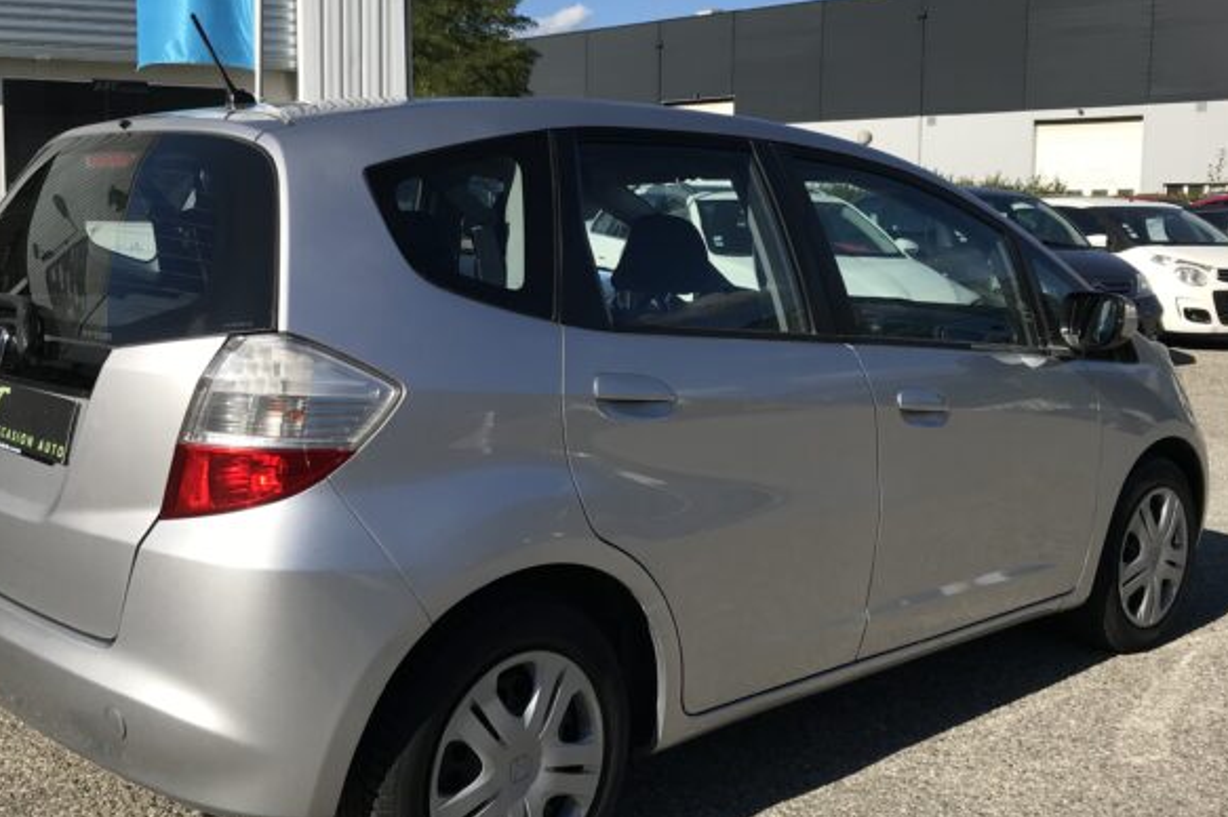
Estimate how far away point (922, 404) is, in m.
2.95
